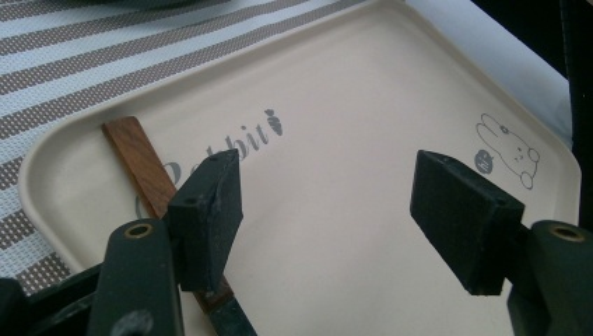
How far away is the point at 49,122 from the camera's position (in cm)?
14.3

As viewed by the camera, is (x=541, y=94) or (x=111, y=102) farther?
(x=541, y=94)

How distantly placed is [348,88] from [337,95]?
0.054 feet

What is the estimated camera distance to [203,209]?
7.1 centimetres

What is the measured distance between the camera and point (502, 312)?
0.605 ft

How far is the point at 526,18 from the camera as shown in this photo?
1.409ft

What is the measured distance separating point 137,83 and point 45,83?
0.042 metres

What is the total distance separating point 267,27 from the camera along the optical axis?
0.244 m

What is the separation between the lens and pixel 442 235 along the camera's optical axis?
8.7 centimetres

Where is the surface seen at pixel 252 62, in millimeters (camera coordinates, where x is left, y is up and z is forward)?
(29, 72, 208)

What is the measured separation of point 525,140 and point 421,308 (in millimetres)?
243

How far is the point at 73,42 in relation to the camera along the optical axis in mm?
169

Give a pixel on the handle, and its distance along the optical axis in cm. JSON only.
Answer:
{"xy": [143, 167], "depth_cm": 13.5}

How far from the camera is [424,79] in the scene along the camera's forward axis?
0.292 m

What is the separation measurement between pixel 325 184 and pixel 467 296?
0.109 meters

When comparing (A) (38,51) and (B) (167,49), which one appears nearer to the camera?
(A) (38,51)

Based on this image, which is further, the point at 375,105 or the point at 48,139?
the point at 375,105

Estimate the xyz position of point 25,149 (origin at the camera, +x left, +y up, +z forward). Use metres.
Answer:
(0.119, 0.008, 0.133)
